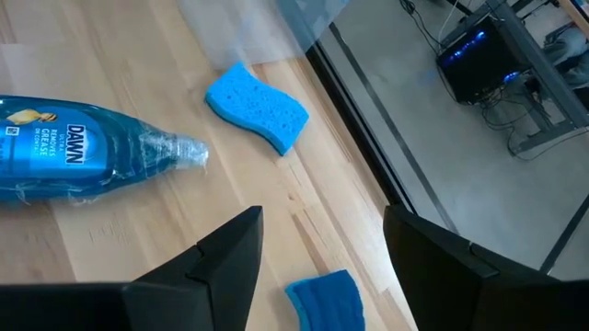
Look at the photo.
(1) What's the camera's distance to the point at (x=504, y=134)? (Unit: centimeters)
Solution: Around 267.0 centimeters
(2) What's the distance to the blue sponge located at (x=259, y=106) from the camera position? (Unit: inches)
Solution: Around 12.8 inches
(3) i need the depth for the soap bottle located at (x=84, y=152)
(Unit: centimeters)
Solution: Around 20.5 centimeters
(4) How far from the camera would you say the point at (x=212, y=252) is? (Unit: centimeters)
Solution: Around 7.0 centimeters
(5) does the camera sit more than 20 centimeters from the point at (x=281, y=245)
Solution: Yes
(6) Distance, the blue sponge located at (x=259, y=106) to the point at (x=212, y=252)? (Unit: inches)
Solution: Around 10.7 inches
